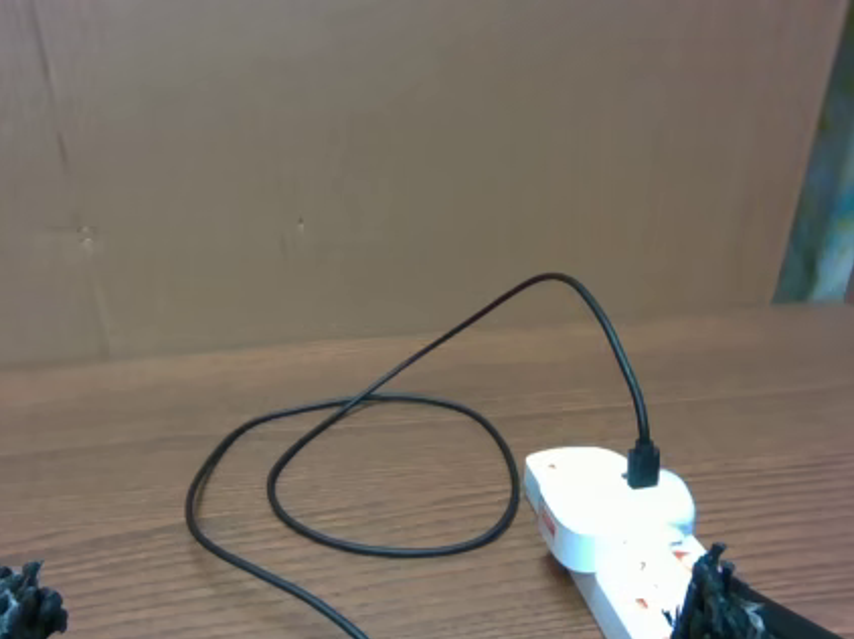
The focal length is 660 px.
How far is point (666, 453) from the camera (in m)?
0.439
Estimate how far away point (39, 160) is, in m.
0.554
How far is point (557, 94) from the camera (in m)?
0.567
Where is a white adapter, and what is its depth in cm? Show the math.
Location: (614, 526)
Edges: (586, 598), (692, 536)
Apparent span = √((692 − 586)² + (598 − 536)²) = 123 px
True span ≈ 5.9 cm
Distance = focal length × true span ÷ apparent span = 660 × 5.9 ÷ 123 = 31.7 cm
